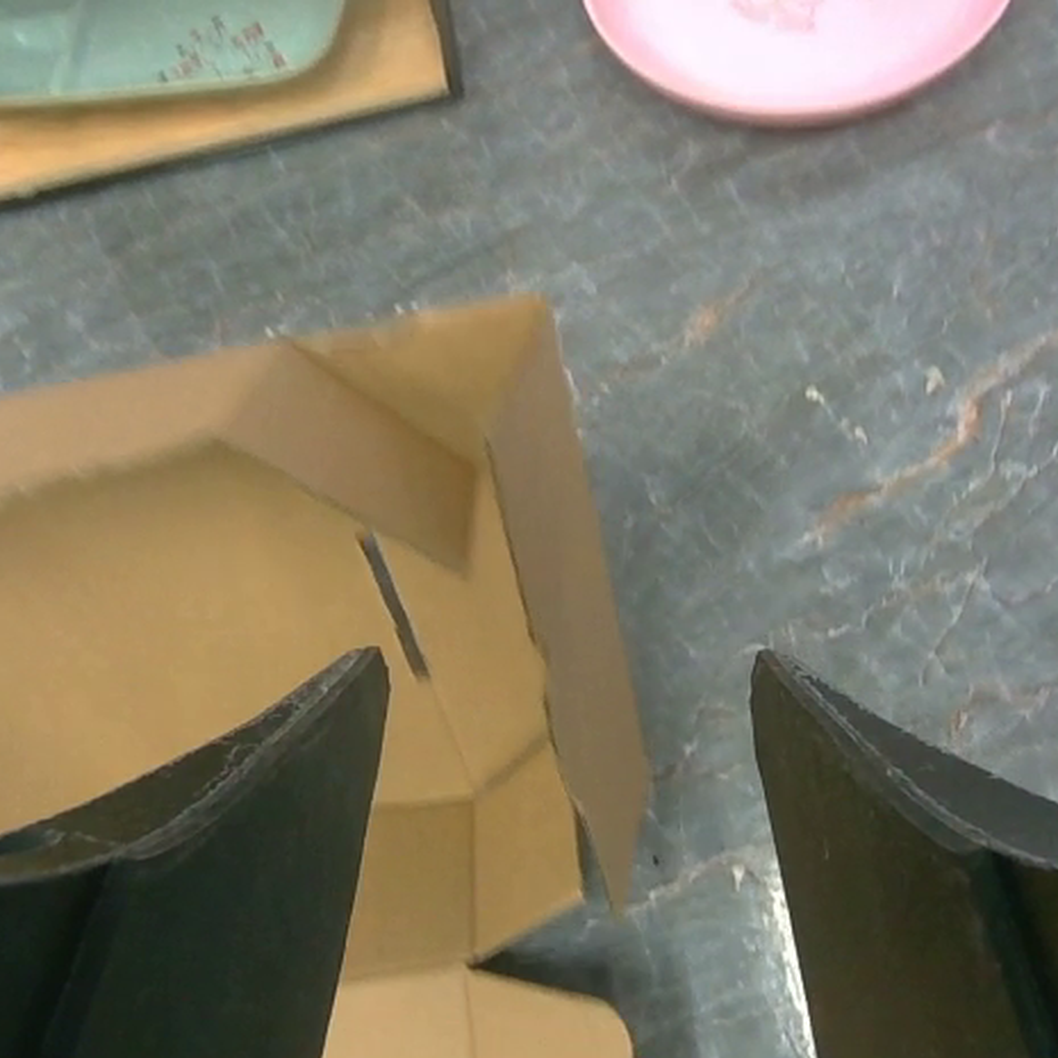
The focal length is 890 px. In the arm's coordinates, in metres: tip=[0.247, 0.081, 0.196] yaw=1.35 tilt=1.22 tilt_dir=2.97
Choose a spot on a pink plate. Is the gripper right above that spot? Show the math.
Pink plate: at (767, 62)
Going straight down, the gripper lands at: (637, 772)
Error right in the image ≈ 0.070 m
Error up in the image ≈ 0.320 m
Image right, in the arm's axes = (cos(yaw), sin(yaw)) = (cos(1.35), sin(1.35)) = (0.219, 0.976)
Image up, in the arm's axes = (-sin(yaw), cos(yaw)) = (-0.976, 0.219)
Move = error right × image right + error up × image up = 0.070 × (0.219, 0.976) + 0.320 × (-0.976, 0.219) = (-0.297, 0.138) m
New position = tip + move = (0.247, 0.081) + (-0.297, 0.138) = (-0.050, 0.219) m
Distance to move = √((-0.297)² + 0.138²) = 0.327 m
Lined up (within 0.02 m)? 0.327 ≥ 0.02, so no
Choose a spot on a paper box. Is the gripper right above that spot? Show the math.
Paper box: at (139, 551)
Going straight down, the gripper lands at: (637, 772)
Error right in the image ≈ -0.140 m
Error up in the image ≈ 0.059 m
Image right, in the arm's axes = (cos(yaw), sin(yaw)) = (cos(1.35), sin(1.35)) = (0.219, 0.976)
Image up, in the arm's axes = (-sin(yaw), cos(yaw)) = (-0.976, 0.219)
Move = error right × image right + error up × image up = -0.140 × (0.219, 0.976) + 0.059 × (-0.976, 0.219) = (-0.088, -0.124) m
New position = tip + move = (0.247, 0.081) + (-0.088, -0.124) = (0.159, -0.043) m
Distance to move = √((-0.088)² + (-0.124)²) = 0.152 m
Lined up (within 0.02 m)? 0.152 ≥ 0.02, so no
